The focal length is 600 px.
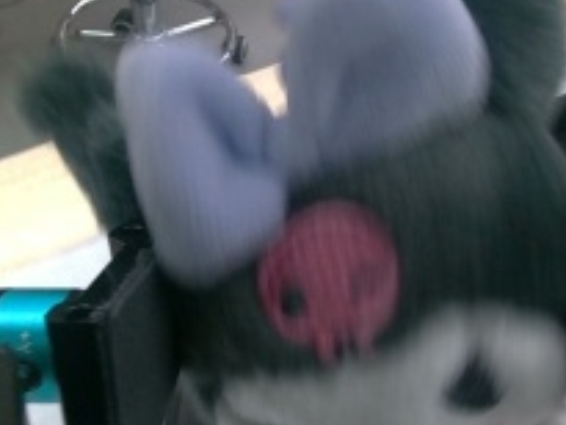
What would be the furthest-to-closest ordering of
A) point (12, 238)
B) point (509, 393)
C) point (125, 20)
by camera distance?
point (125, 20)
point (12, 238)
point (509, 393)

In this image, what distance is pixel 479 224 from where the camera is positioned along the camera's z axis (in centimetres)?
8.2

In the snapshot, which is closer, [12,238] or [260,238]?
[260,238]

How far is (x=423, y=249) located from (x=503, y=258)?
1.2cm

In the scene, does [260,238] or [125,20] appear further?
[125,20]

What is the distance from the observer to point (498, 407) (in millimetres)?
80

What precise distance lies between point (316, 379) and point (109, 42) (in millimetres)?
1216

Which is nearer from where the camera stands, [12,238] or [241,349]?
[241,349]

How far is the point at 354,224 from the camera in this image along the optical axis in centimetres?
8.4

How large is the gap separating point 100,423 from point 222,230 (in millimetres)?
31

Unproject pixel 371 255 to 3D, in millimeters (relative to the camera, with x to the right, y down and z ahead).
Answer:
(12, 6, 82)

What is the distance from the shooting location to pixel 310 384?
8.2cm

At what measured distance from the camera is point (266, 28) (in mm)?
1384

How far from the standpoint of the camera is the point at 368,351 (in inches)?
3.17

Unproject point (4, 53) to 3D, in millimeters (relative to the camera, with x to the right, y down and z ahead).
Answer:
(-557, -317, 1253)

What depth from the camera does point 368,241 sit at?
0.272 feet

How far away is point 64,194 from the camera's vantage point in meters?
0.268

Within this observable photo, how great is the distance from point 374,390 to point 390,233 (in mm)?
22

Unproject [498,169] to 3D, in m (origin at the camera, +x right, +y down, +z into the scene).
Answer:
(0.031, -0.006, 0.086)

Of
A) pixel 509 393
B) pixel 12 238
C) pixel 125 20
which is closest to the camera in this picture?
pixel 509 393

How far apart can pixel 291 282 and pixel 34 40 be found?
1.350 m

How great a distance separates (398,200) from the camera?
8.4cm
